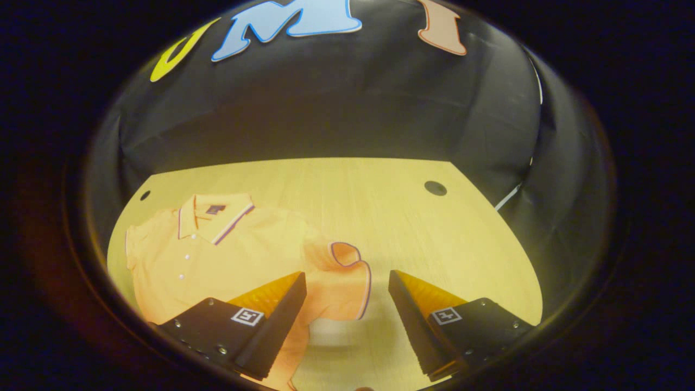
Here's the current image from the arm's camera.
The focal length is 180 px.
Taking depth into account, what's the distance between point column 225, row 177 and point column 243, row 109?
Answer:
I get 8.0in.
Range to point column 364, row 184?
Answer:
Maybe 14.3in.
distance camera the table at column 434, row 239
Answer:
Depth: 9.3in.
What's farther from the viewpoint: point column 261, row 251 or point column 278, row 84?
Answer:
Point column 278, row 84 is deeper.
How far away from the viewer does point column 225, row 177 sit?
Answer:
I'd estimate 14.7in.
